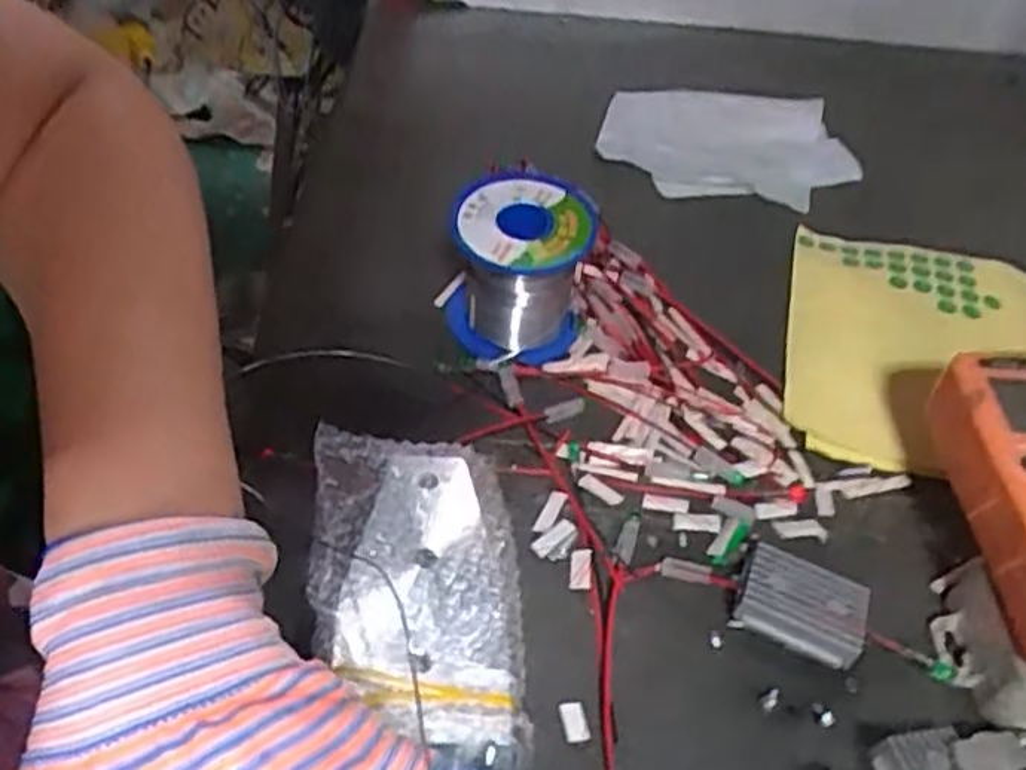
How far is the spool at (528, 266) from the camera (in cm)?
43.1
